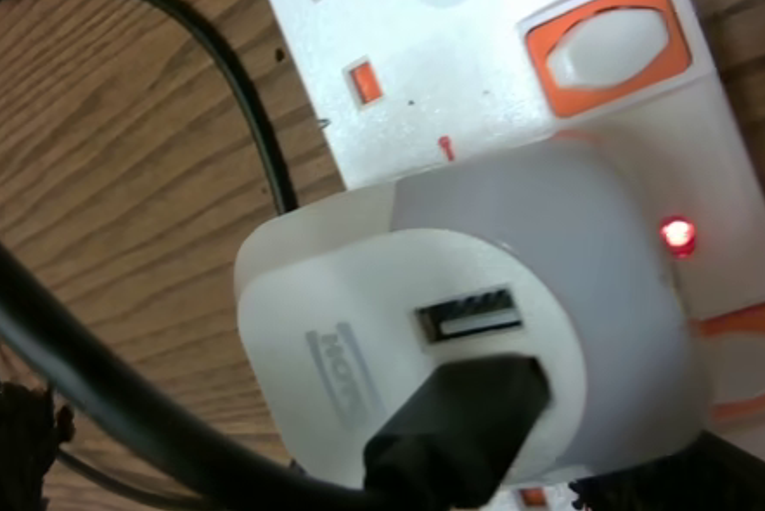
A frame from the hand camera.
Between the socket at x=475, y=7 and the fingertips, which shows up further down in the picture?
the fingertips
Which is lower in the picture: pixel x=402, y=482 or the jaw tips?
pixel x=402, y=482
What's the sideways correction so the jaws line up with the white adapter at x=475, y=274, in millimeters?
right by 18 mm
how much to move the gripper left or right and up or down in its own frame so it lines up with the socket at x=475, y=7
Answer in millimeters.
right by 24 mm, then up by 63 mm
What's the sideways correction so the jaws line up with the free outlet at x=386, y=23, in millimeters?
right by 10 mm
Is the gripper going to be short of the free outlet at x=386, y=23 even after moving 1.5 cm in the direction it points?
yes
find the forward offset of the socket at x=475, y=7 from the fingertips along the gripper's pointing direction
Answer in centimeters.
around 2.7 cm
